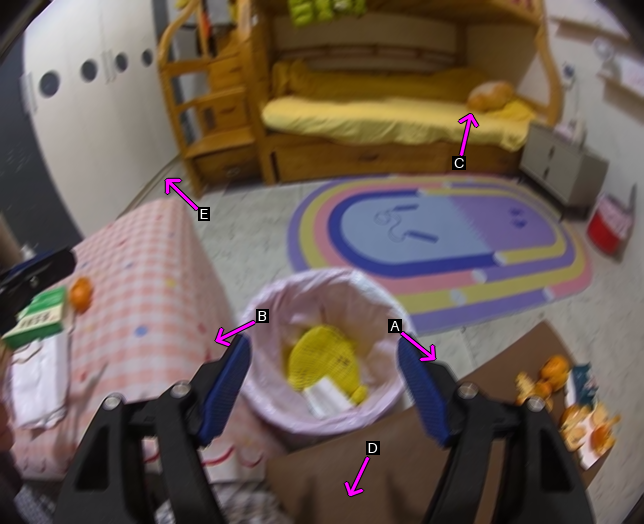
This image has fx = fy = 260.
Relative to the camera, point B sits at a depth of 0.327 meters.
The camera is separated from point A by 0.585 meters.
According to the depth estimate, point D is 0.182 meters from the camera.
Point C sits 1.248 meters from the camera.
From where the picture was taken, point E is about 1.743 meters away.
